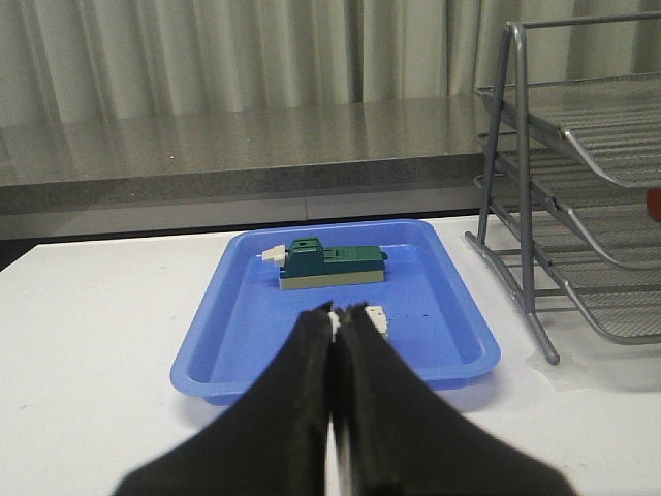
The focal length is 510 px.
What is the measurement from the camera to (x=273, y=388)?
0.082m

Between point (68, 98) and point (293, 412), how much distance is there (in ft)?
4.701

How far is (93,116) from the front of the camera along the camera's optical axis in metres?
1.322

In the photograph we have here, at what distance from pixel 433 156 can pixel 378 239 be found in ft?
0.500

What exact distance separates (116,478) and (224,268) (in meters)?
0.264

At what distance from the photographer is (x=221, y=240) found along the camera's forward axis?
73.3 cm

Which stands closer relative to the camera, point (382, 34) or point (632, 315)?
point (632, 315)

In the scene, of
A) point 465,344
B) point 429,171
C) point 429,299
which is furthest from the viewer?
point 429,171

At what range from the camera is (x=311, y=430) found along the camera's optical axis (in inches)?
2.83

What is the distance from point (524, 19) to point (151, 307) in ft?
3.546

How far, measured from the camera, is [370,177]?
736 mm

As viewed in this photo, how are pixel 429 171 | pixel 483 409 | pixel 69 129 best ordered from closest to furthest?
pixel 483 409 → pixel 429 171 → pixel 69 129

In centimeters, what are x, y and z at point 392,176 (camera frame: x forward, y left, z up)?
(73.5, -8.9, 7.1)

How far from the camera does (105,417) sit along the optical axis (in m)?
0.405

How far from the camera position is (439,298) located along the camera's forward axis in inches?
20.36

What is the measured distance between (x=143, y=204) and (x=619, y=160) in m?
0.613

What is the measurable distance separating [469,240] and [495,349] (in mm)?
278

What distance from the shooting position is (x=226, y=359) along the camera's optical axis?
45.9cm

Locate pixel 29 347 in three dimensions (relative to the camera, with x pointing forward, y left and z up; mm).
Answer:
(511, 302, -123)

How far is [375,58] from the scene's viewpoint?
1.216 metres

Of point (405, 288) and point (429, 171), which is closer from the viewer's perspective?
point (405, 288)

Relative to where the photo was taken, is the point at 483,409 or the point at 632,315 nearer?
the point at 483,409

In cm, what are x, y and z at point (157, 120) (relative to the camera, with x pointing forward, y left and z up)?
(121.1, 41.4, 24.9)
